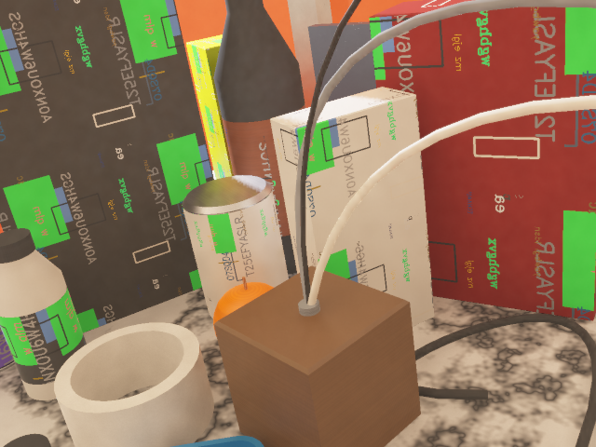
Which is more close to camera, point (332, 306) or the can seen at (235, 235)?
point (332, 306)
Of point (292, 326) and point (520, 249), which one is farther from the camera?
point (520, 249)
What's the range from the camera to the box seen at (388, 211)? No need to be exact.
~46 cm
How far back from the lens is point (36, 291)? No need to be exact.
~47 cm
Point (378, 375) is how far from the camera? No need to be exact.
~38 cm
